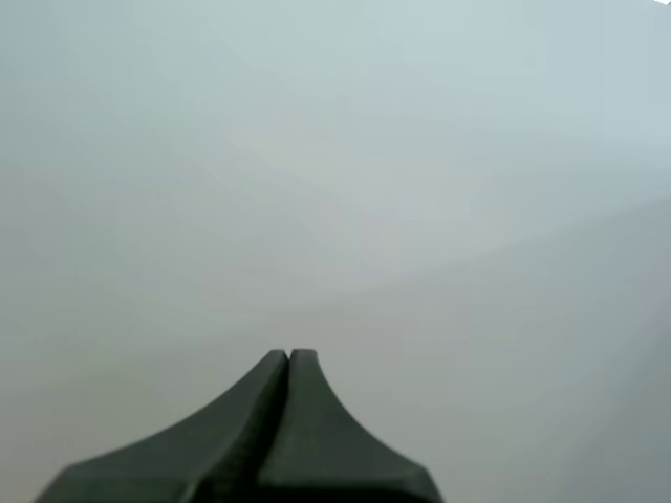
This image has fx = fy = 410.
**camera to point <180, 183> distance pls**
423 mm

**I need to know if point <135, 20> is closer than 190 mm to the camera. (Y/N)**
N

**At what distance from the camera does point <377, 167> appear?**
441 mm

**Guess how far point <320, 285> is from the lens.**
423 mm

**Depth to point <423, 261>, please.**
434 mm

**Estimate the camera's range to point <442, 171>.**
446 mm

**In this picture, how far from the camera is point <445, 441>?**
416 mm

